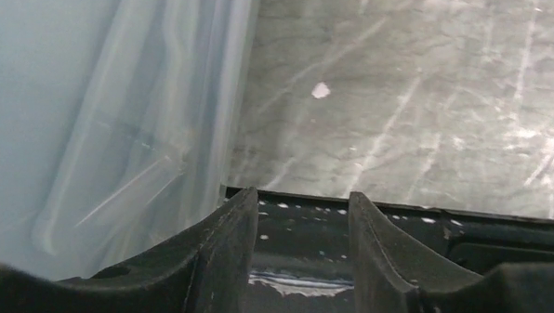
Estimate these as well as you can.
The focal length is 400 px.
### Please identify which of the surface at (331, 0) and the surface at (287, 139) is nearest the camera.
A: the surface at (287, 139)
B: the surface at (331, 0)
B

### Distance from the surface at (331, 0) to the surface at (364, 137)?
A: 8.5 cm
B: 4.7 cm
A

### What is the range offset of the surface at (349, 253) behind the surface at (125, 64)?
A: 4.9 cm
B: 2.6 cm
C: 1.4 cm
A

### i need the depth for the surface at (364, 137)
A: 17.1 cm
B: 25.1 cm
B

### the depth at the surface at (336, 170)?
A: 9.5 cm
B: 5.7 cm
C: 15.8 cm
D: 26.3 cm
D

